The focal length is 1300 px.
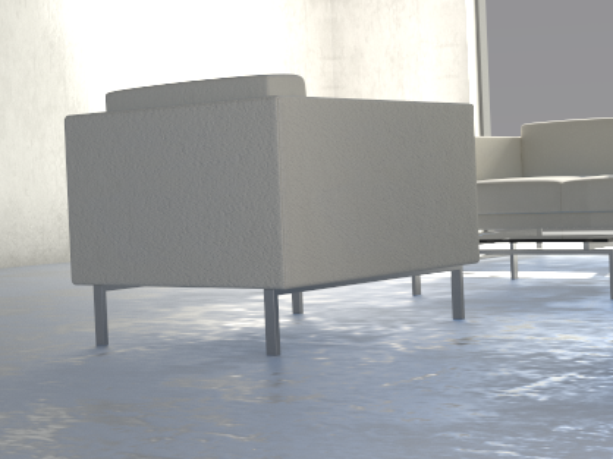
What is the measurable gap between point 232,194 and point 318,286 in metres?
0.31

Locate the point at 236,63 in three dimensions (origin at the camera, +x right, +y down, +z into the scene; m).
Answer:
(-0.46, -1.11, 8.79)

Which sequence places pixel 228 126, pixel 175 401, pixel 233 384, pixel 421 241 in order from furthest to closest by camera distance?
1. pixel 421 241
2. pixel 228 126
3. pixel 233 384
4. pixel 175 401

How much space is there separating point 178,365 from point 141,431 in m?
0.78

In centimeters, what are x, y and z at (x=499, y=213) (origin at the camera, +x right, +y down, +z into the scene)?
(87, -7, 585)

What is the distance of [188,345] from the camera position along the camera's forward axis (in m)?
3.30

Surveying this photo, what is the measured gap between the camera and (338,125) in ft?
10.2

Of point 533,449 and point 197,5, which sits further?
point 197,5

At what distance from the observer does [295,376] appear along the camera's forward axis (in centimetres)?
267

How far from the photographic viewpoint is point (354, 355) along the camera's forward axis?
2.94m

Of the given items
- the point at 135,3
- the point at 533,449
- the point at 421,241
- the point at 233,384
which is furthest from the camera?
the point at 135,3

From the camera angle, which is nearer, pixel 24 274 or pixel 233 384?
pixel 233 384

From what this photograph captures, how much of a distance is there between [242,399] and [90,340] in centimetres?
119

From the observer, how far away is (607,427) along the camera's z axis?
1953mm

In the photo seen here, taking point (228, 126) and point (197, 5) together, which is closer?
point (228, 126)

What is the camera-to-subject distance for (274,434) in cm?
205

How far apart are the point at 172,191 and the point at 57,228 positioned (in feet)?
15.2

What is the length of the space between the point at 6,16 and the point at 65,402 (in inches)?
208

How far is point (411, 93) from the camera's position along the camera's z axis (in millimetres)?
9084

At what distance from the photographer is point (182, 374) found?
9.13 ft

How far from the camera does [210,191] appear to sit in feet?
10.1

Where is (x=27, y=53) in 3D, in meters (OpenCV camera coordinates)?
(-1.57, -1.00, 7.52)

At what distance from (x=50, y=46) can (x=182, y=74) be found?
1031mm
